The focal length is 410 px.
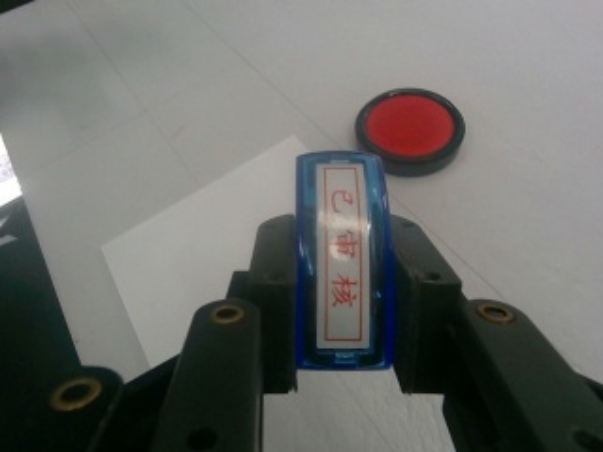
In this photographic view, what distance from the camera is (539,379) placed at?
0.184 ft

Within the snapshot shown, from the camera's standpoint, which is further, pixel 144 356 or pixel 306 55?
pixel 306 55

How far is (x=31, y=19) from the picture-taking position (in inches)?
16.42

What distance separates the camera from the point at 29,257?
0.980 ft

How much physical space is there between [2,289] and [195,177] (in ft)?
0.495

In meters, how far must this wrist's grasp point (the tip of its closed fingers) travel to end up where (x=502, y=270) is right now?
0.146

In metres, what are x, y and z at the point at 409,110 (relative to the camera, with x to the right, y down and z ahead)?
(0.072, -0.077, 0.272)

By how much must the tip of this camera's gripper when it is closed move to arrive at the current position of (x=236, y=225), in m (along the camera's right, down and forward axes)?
(-0.048, -0.007, 0.142)

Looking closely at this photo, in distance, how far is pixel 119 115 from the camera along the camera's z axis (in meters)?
0.323

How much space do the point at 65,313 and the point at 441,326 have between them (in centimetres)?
23.1

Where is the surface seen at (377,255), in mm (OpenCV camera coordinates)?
(17, 6, 91)

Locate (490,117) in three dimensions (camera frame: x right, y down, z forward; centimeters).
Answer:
(12.8, -7.3, 27.6)

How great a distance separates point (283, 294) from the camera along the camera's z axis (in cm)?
7.7

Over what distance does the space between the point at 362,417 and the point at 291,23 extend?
321 millimetres

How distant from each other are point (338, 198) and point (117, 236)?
0.687ft

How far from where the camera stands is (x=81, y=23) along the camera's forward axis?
0.403m

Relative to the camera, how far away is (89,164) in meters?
0.299

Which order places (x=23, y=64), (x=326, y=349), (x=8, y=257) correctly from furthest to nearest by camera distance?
(x=23, y=64), (x=8, y=257), (x=326, y=349)

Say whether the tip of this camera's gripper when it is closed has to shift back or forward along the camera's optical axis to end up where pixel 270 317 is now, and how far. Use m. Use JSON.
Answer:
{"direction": "back", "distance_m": 0.035}

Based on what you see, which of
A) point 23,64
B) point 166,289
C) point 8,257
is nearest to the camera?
point 166,289

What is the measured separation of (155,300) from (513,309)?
0.667ft

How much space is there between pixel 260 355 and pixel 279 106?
26.6cm

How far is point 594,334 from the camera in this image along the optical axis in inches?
7.70

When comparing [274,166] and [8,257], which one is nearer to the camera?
[274,166]

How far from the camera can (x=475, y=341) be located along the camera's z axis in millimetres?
66

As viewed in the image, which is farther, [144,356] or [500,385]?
[144,356]

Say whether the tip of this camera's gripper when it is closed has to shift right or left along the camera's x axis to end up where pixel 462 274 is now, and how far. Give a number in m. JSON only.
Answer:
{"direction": "right", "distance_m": 0.078}
